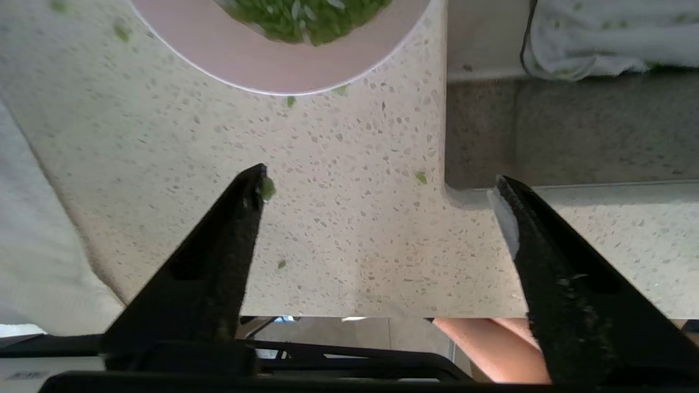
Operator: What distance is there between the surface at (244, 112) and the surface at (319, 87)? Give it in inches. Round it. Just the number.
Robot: 3
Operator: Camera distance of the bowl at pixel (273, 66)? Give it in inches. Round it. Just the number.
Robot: 6
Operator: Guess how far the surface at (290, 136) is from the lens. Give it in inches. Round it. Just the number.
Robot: 9
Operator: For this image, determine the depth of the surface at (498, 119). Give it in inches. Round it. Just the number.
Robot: 11
